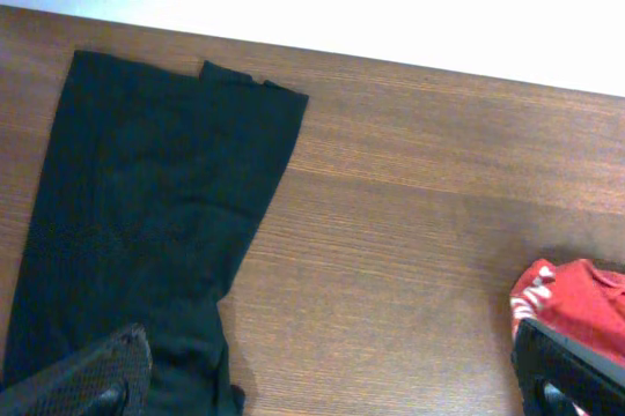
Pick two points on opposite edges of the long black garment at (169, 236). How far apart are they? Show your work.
Real size: about 22.4 cm
Edges: (34, 208), (245, 253)
Size in pixels = sqrt((245 - 34)^2 + (253 - 208)^2) = 216 px
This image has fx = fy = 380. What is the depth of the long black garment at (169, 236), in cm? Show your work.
Distance = focal length * real size / size in pixels = 380 * 22.4 / 216 = 39.4 cm
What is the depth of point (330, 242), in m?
0.405
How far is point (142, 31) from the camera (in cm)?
43.6
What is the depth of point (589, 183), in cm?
43.5
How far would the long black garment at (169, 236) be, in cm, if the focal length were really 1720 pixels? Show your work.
Distance = focal length * real size / size in pixels = 1720 * 22.4 / 216 = 178.4 cm
